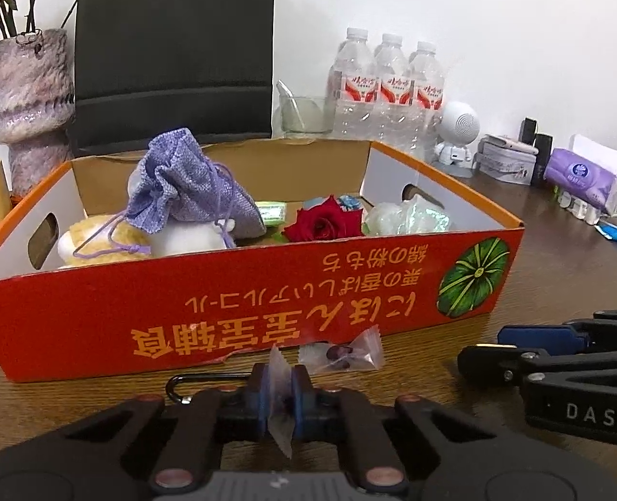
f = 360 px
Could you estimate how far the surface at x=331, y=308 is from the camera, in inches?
7.1 in.

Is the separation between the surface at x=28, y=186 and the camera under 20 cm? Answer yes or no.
No.

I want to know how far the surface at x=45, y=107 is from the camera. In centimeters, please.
34.7 cm.

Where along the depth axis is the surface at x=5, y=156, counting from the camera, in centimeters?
43.3 cm.

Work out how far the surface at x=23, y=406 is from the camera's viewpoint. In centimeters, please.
13.2 cm.

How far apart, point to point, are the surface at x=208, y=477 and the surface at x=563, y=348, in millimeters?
194 mm.

